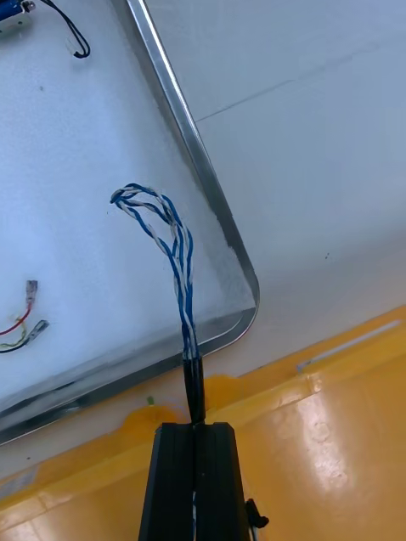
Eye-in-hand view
Compute the depth of the surface at (201, 275) in camera coordinates. I need it in centimeters. Answer in JSON.
=> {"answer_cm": 26.6}
the depth at the surface at (179, 363) (centimeters)? Answer in JSON.
=> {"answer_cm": 24.1}
distance from camera to the surface at (87, 311) (centimeters)? Answer in JSON.
=> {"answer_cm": 25.8}
I want to know how far the surface at (39, 511) is from the camera. I need it in centimeters. Answer in JSON.
=> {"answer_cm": 20.7}
